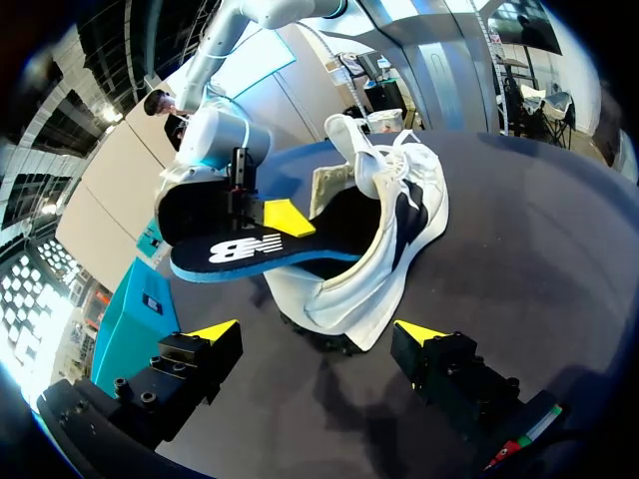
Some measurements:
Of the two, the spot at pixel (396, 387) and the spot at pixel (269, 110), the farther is the spot at pixel (269, 110).
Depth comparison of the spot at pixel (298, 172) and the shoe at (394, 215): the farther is the spot at pixel (298, 172).
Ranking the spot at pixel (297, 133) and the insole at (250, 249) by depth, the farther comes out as the spot at pixel (297, 133).
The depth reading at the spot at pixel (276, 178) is fifty-eight centimetres.
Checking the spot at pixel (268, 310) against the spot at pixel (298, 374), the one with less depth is the spot at pixel (298, 374).
